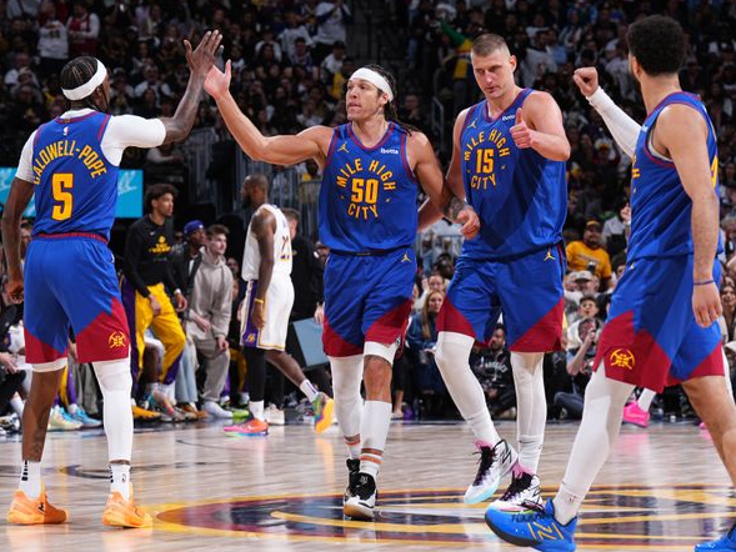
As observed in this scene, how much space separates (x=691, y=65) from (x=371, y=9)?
6.56 metres

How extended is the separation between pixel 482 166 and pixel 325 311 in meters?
1.05

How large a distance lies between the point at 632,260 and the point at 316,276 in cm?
1674

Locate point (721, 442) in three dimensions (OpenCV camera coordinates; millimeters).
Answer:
(1268, 598, 10443)

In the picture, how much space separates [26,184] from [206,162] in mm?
21677

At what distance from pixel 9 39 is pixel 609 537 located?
26546 millimetres

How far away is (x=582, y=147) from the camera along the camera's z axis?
37038mm

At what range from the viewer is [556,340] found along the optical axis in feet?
44.3

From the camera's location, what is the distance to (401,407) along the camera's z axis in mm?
28633

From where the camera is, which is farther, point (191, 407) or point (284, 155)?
point (191, 407)

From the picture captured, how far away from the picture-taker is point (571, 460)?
1063 cm

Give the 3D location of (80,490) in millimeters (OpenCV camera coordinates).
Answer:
(-1552, 1157, 15751)

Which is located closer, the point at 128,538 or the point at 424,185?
the point at 128,538

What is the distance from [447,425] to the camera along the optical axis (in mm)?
25865

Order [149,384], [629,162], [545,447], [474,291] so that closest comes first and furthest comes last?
1. [474,291]
2. [545,447]
3. [149,384]
4. [629,162]

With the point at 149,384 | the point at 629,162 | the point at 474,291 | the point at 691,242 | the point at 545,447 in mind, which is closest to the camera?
the point at 691,242

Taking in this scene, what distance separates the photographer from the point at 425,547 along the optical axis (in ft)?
35.9

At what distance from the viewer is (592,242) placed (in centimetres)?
3105

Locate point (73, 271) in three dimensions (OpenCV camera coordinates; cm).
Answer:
(-127, -2, 1255)

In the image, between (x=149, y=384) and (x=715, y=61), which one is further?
(x=715, y=61)

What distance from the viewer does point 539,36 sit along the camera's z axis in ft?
134

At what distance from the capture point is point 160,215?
26.4m

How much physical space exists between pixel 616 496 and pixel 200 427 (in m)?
12.2
